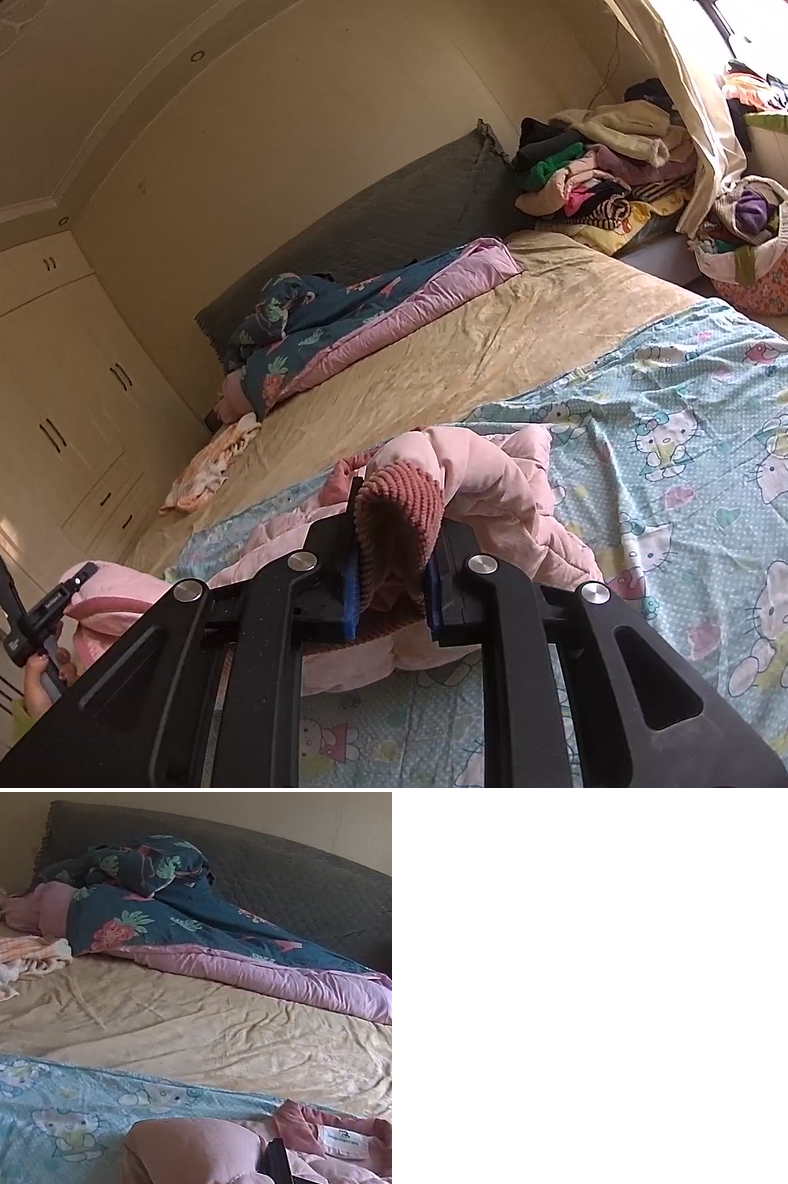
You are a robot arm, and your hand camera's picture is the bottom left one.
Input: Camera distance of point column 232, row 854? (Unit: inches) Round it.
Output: 75 inches.
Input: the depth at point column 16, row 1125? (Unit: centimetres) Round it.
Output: 44 centimetres.
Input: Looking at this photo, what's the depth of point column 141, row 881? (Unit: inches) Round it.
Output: 55 inches.
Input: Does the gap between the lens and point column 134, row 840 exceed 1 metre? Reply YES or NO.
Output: YES.
